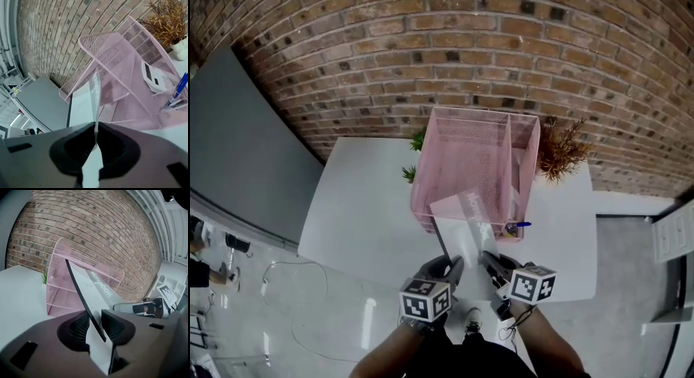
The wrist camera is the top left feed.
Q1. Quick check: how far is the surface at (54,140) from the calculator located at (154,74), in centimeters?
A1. 26.2 cm

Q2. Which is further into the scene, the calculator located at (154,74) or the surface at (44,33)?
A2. The surface at (44,33)

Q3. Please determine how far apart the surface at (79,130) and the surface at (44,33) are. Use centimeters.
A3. 91.4 cm

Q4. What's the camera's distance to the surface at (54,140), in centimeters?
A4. 5.8 cm

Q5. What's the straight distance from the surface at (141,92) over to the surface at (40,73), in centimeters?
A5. 150.5 cm

